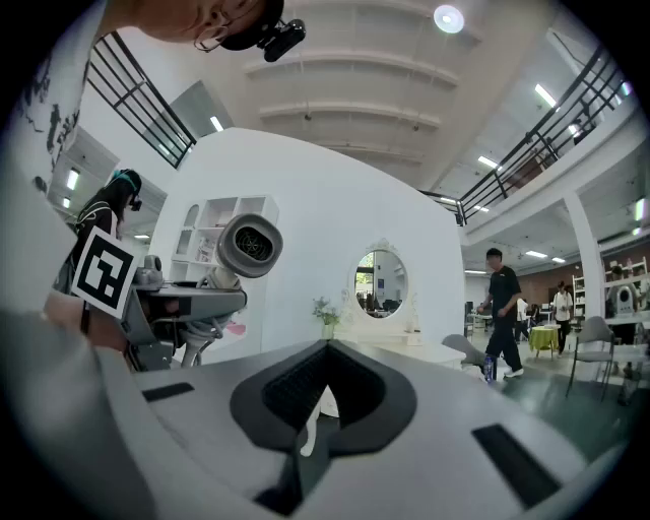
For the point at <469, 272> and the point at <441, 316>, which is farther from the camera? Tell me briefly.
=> The point at <469, 272> is the farther one.
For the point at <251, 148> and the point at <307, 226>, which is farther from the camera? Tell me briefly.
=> The point at <251, 148> is the farther one.
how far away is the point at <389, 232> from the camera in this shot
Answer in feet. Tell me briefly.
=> The camera is 4.2ft from the point at <389, 232>.
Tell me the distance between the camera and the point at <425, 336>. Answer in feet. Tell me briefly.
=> Depth: 3.6ft.
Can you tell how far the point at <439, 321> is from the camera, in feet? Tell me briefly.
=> I'd say 3.7ft.
